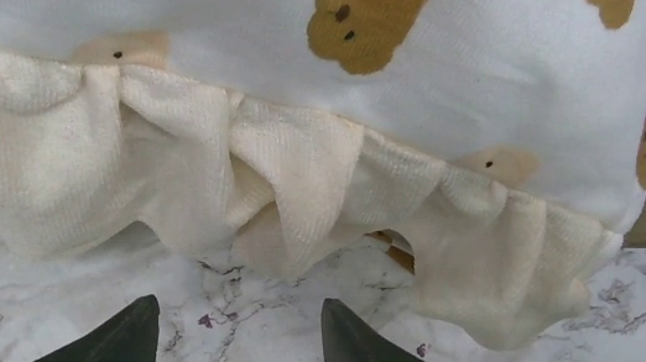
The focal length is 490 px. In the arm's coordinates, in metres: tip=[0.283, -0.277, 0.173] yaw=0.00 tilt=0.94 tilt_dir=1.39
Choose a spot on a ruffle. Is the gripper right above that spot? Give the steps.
Ruffle: at (72, 153)
Where the gripper would land: (190, 287)
Offset right in the picture ~ -0.053 m
Offset up in the picture ~ 0.052 m
Picture right, in the arm's axes = (cos(yaw), sin(yaw)) = (cos(0.00), sin(0.00)) = (1.000, 0.000)
Picture up, in the arm's axes = (-sin(yaw), cos(yaw)) = (0.000, 1.000)
Move = offset right * picture right + offset up * picture up = -0.053 * (1.000, 0.000) + 0.052 * (0.000, 1.000) = (-0.053, 0.052) m
New position = tip + move = (0.283, -0.277) + (-0.053, 0.052) = (0.230, -0.225) m
Length of the move = sqrt((-0.053)**2 + 0.052**2) = 0.074 m
Lined up (within 0.02 m)? 0.074 >= 0.02, so no
